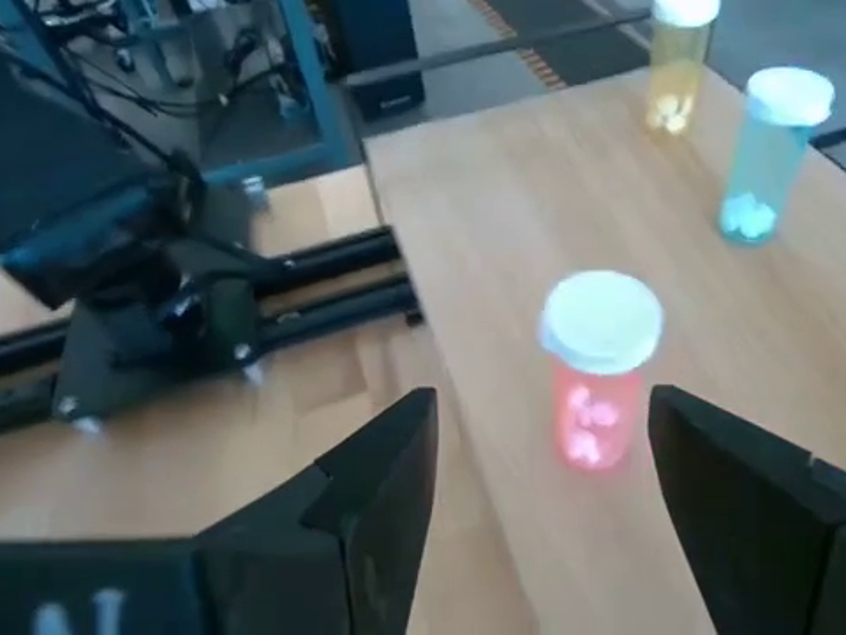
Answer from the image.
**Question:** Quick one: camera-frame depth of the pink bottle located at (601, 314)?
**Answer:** Approx. 0.136 meters.

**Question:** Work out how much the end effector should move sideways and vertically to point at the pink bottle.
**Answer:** Right 0.014 meters, then up 0.007 meters.

